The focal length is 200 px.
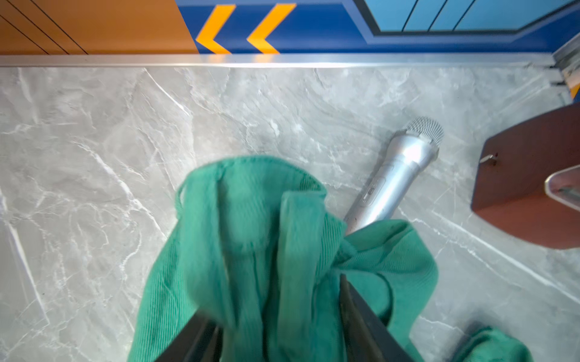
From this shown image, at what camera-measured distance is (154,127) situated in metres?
0.28

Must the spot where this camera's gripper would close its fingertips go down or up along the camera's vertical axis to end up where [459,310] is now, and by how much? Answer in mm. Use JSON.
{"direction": "down", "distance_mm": 76}

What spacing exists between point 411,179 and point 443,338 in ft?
0.49

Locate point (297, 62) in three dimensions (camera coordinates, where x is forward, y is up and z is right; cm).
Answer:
(31.2, 16.3, 2.1)

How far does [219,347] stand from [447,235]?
0.26 m

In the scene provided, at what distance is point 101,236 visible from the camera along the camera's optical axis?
0.788 ft

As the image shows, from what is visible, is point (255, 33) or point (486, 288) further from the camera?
point (255, 33)

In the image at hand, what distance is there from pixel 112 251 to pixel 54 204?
104 mm

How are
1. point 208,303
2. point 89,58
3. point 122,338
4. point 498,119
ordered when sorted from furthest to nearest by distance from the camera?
point 89,58, point 498,119, point 122,338, point 208,303

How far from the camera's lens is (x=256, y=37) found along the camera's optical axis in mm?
316

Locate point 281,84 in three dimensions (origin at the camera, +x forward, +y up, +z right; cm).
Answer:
(29.8, 12.5, -0.4)

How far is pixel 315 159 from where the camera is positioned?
0.26 meters

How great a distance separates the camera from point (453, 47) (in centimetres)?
31.7

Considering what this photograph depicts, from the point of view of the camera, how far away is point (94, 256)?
0.23 meters

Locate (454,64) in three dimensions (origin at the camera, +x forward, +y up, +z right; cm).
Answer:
(29.8, 15.4, 25.1)

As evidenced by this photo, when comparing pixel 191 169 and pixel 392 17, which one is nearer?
pixel 191 169

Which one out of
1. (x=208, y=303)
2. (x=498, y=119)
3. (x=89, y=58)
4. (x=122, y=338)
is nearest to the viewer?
(x=208, y=303)

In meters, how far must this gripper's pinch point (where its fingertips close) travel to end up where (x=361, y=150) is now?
0.21

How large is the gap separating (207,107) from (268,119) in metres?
0.09

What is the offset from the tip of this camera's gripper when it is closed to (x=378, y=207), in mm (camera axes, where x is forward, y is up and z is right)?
(121, 20, 100)

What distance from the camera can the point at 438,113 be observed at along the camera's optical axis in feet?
0.90

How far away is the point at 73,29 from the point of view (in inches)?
12.36

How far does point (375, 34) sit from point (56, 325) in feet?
1.71

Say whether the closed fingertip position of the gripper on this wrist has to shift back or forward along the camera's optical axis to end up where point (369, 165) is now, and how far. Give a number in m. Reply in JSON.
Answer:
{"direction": "forward", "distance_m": 0.159}

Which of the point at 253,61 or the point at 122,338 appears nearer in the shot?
the point at 122,338

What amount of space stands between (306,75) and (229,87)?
11.5cm

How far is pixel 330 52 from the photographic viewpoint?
0.33 meters
